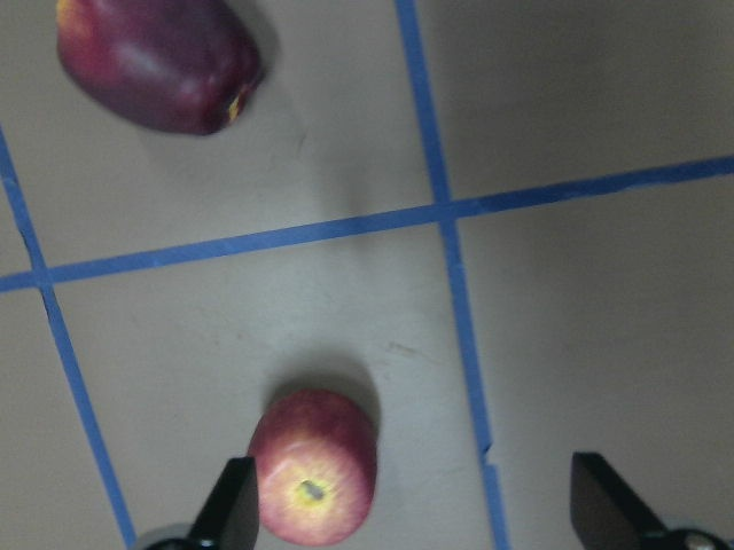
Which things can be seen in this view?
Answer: A red apple, a shiny dark purple object that looks like an eggplant, blue lines on a pale surface, and two black gripper fingers.
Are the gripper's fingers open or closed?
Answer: The gripper's fingers are open, with a wide gap between them.
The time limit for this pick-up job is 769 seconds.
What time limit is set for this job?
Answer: 769 seconds
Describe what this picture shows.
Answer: A gripper's two black fingers are over a pale surface marked with a grid of blue lines, with a red apple near the left finger and a shiny dark purple, eggplant-like object at the top left.
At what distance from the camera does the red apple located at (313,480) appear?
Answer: Looks like 10.6 inches.
